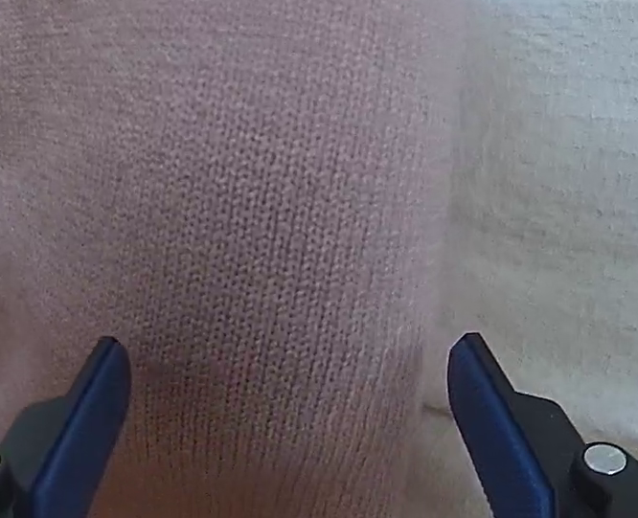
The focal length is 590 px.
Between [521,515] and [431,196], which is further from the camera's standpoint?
[431,196]

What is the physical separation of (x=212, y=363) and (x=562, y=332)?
0.291ft

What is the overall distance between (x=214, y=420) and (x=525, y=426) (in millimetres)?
69

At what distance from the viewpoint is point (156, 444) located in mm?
135

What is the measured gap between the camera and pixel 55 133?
0.450 ft

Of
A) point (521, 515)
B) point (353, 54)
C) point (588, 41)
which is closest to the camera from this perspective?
point (521, 515)

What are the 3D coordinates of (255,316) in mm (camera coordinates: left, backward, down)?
(13, -123, 12)

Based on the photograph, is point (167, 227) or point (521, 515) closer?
point (521, 515)

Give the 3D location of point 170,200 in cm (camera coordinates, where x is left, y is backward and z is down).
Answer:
(3.2, -12.2, -1.2)

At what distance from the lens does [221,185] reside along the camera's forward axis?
0.119 m

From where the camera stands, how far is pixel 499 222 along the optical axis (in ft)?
0.509

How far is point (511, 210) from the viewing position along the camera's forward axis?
154mm

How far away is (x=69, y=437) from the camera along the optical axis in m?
0.088

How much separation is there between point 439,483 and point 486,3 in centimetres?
14.2

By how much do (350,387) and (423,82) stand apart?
0.227 feet

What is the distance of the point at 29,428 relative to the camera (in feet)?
0.287

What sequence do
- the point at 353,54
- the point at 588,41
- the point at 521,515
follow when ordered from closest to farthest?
the point at 521,515 < the point at 353,54 < the point at 588,41

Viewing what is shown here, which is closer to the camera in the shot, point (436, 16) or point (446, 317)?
point (436, 16)

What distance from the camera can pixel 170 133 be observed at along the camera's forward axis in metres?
0.120

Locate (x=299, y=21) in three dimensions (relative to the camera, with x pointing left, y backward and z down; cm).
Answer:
(0.4, -11.6, -5.0)

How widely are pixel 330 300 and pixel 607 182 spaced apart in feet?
0.260

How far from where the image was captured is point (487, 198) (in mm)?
158
